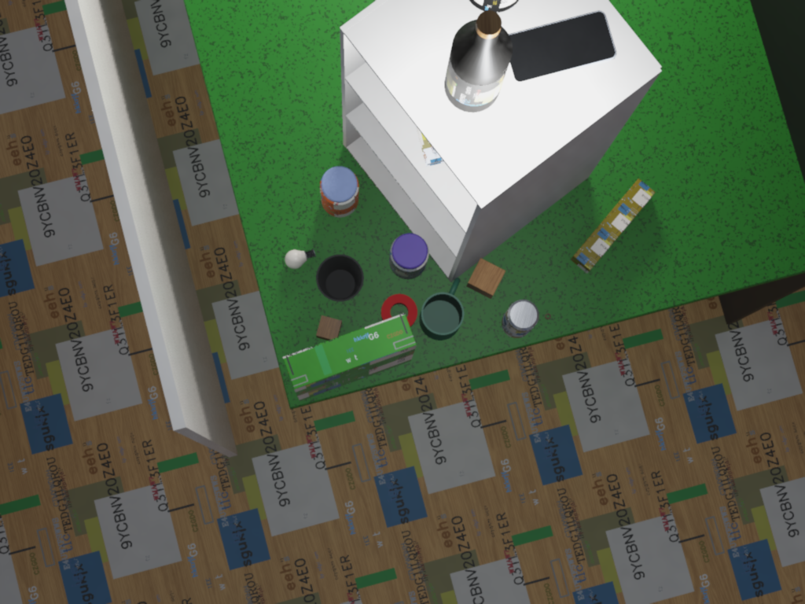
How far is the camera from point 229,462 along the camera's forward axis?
391.6cm

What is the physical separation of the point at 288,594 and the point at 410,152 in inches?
61.65

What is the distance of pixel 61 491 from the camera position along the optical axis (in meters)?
3.90

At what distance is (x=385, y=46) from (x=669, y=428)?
5.940 feet

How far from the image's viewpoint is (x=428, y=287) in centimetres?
309.0

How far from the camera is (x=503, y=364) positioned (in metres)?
3.96

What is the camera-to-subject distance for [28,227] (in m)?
3.97

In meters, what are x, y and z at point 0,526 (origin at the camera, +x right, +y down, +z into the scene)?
(-0.888, 0.496, 3.885)

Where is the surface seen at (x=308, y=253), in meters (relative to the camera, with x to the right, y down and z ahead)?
(-0.164, -0.084, 3.069)

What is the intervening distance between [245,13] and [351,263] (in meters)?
0.50

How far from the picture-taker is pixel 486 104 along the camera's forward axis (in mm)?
2336

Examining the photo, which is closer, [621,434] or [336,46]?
[336,46]

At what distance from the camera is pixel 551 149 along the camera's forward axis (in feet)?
7.74

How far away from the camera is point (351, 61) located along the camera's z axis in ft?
8.37

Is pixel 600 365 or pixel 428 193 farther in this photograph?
pixel 600 365

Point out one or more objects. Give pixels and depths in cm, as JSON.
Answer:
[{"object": "block", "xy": [328, 328], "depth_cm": 304.0}, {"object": "box", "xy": [612, 226], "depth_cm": 306.6}]

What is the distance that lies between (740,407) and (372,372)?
125.8 centimetres

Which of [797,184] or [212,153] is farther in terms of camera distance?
[212,153]
